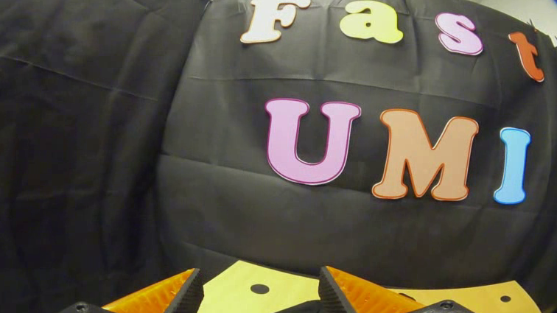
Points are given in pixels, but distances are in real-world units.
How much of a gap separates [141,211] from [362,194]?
2.465 feet

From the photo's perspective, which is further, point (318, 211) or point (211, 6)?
point (211, 6)

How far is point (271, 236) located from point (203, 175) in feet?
1.130

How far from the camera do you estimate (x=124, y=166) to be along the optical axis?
25.70 inches

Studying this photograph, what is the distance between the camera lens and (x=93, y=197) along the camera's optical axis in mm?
507

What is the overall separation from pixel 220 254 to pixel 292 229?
28.9 centimetres

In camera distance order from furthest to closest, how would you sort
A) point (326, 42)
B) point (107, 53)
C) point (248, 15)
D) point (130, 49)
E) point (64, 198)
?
point (248, 15), point (326, 42), point (130, 49), point (107, 53), point (64, 198)

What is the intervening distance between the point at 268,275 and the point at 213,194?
0.366 meters

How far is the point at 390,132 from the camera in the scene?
614 mm

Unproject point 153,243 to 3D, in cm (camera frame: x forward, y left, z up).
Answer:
(77.5, 49.2, -39.4)

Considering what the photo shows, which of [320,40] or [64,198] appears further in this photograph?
[320,40]

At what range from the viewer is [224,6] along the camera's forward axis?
1.023 metres

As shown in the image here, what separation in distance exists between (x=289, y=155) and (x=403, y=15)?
789 mm

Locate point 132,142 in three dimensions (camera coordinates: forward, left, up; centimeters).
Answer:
(69.0, 49.7, 5.6)

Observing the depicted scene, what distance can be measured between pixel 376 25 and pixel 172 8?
89.5 centimetres

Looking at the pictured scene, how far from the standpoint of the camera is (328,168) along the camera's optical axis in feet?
2.247

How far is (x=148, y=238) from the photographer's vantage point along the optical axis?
750 mm

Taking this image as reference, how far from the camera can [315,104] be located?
740 millimetres

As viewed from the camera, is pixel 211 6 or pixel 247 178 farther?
pixel 211 6

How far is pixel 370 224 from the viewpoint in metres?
0.616

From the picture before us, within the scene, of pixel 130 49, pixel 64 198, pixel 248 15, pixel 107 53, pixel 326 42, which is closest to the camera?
pixel 64 198

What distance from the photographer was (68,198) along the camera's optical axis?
0.417 metres

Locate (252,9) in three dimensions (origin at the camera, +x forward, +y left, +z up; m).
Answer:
(0.941, 0.116, 0.826)
